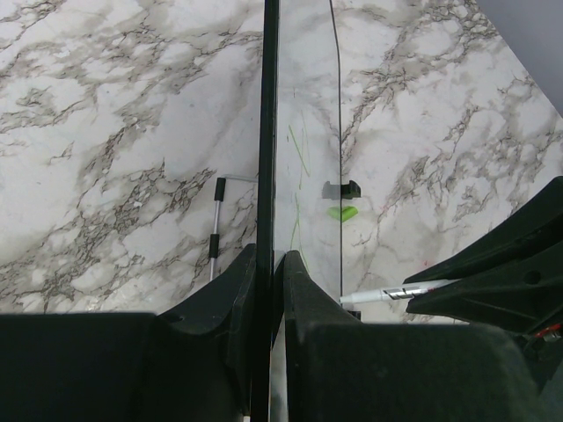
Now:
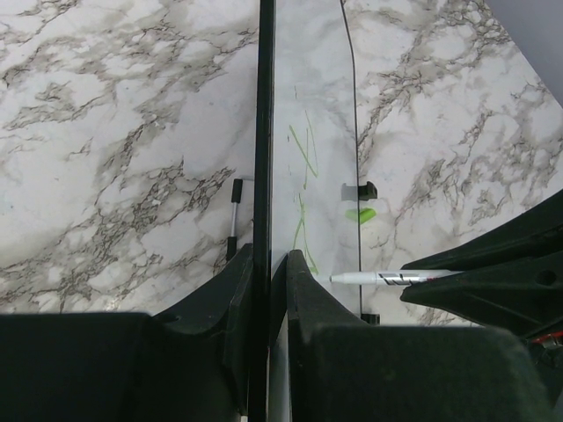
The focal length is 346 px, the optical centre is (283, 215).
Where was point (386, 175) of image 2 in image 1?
[369, 173]
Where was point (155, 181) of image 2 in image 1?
[136, 183]
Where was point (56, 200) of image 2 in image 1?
[39, 203]
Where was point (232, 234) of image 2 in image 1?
[215, 233]
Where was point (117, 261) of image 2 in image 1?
[99, 262]
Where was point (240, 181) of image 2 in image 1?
[223, 180]
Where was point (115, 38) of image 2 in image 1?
[95, 42]
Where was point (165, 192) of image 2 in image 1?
[147, 193]
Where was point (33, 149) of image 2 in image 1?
[15, 153]
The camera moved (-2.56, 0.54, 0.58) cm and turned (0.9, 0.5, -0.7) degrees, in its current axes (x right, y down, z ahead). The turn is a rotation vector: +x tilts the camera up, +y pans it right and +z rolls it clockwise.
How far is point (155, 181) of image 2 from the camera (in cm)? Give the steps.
In image 1: (136, 183)
Lens distortion: small
Without the rotation = (136, 183) rotated by (-0.9, -0.5, 0.7) degrees = (133, 187)
Disparity in x = 133 - 155 = -22 px
Pixels from centre = 133 - 283 = -150 px
Depth = (focal length * move right - pixels from centre * move ahead) / disparity = (346 * (-2.56) - (-150) * 0.58) / (-22) = (-885.76 - (-87)) / (-22) = -798.76 / (-22) = 36.3 cm
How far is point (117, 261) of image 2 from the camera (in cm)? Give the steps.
In image 1: (99, 262)
Lens distortion: small
Without the rotation = (99, 262) rotated by (-0.9, -0.5, 0.7) degrees = (94, 265)
Disparity in x = 94 - 117 = -23 px
Pixels from centre = 94 - 283 = -189 px
Depth = (focal length * move right - pixels from centre * move ahead) / disparity = (346 * (-2.56) - (-189) * 0.58) / (-23) = (-885.76 - (-109.62)) / (-23) = -776.14 / (-23) = 33.7 cm
